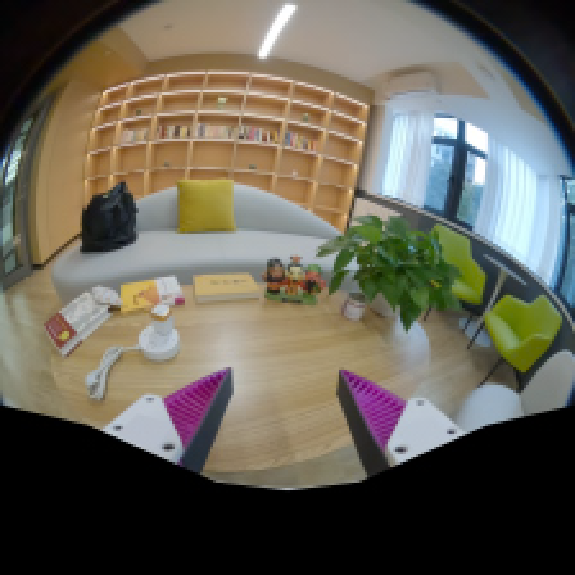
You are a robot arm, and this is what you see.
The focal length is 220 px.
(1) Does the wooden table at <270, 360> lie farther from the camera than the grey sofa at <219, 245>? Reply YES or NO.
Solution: NO
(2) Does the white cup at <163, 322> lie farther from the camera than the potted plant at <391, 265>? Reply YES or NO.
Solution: NO
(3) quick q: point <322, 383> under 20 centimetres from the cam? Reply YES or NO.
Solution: NO
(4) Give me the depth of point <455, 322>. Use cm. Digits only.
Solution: 191.8
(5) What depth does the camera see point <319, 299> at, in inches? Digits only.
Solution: 30.1
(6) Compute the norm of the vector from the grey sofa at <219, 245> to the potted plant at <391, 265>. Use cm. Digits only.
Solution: 91.9
